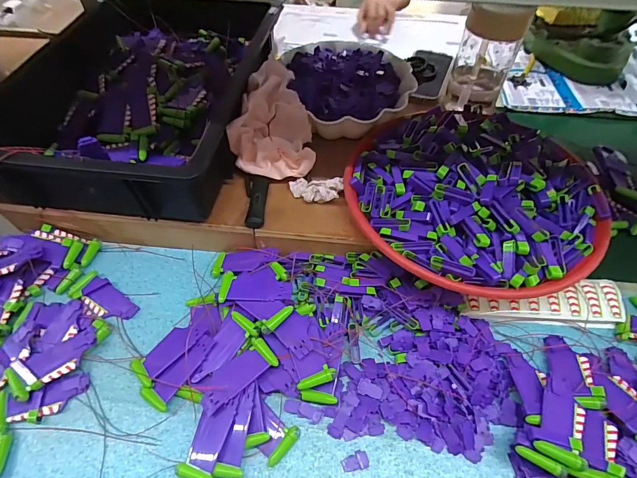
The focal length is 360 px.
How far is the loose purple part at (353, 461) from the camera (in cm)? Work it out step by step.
Edge pixels: (341, 462), (369, 462)
True size ≈ 2.8 cm
Size in the image = 369 - 341 = 28 px
Depth = focal length * true size / size in the image = 360 * 2.8 / 28 = 36.0 cm
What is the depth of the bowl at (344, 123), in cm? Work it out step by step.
Edge pixels: (282, 63), (408, 63)
True size ≈ 19.4 cm
Size in the image = 408 - 282 = 126 px
Depth = focal length * true size / size in the image = 360 * 19.4 / 126 = 55.4 cm
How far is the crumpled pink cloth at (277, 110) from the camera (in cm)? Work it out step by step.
Edge pixels: (271, 55), (271, 179)
True size ≈ 17.2 cm
Size in the image = 179 - 55 = 124 px
Depth = focal length * true size / size in the image = 360 * 17.2 / 124 = 49.9 cm
